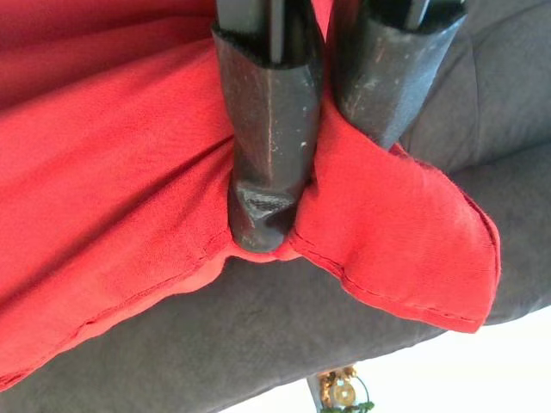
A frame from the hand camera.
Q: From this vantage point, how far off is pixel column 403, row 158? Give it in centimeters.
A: about 6.7 cm
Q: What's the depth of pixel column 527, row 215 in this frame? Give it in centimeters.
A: about 44.9 cm
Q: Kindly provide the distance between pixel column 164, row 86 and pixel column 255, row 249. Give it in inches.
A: about 1.8 in
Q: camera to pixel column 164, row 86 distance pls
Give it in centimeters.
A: about 8.1 cm
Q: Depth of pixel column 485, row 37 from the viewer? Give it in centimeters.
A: about 51.1 cm
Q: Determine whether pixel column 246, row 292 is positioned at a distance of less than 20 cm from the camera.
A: no
